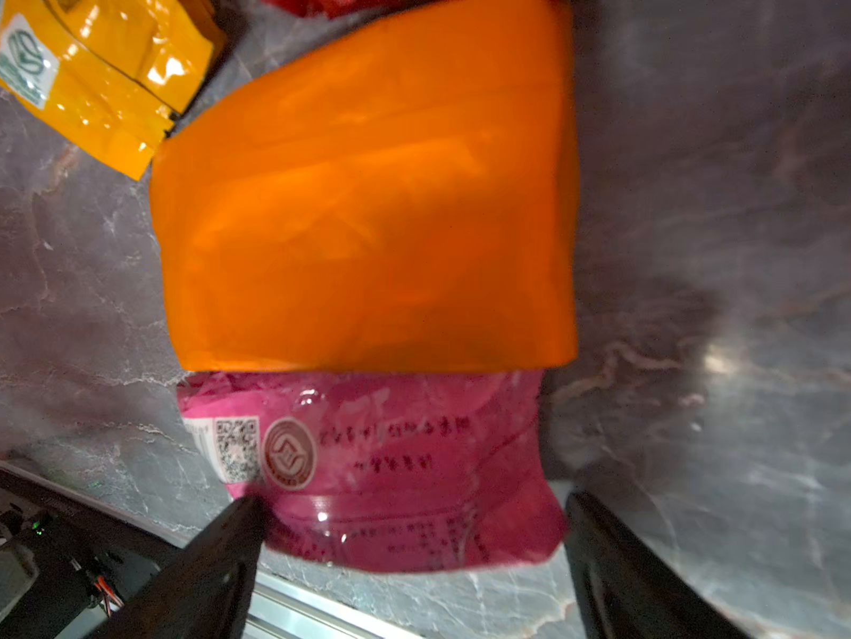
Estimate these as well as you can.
Q1. How far up or down in the gripper frame must the TCP shift to be aligned with the orange bag at pixel (377, 154), in inches? No need to be exact.
A1. 3 inches up

Q2. Is the pink packet less than 3 inches from the gripper's fingertips? Write 1 for yes and 0 for no.
A2. 1

